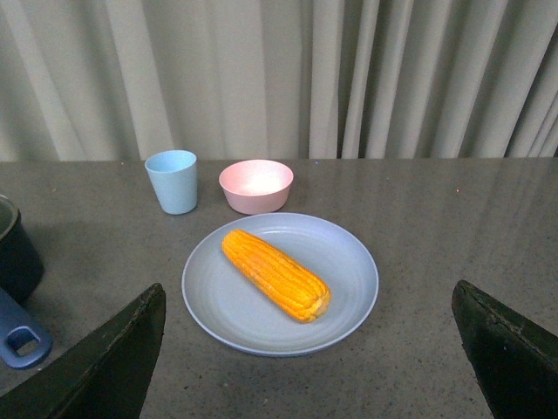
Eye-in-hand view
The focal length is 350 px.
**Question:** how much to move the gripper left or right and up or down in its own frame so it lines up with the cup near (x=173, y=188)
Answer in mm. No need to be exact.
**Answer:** Left by 166 mm and down by 154 mm.

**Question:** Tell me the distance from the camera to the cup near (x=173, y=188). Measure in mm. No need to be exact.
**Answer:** 512 mm.

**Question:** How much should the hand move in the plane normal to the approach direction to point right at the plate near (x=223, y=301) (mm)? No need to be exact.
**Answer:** Left by 71 mm and down by 209 mm.

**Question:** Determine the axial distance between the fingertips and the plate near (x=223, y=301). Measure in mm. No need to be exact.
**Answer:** 210 mm.

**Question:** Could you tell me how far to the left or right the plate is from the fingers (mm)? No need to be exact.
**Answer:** Left by 71 mm.

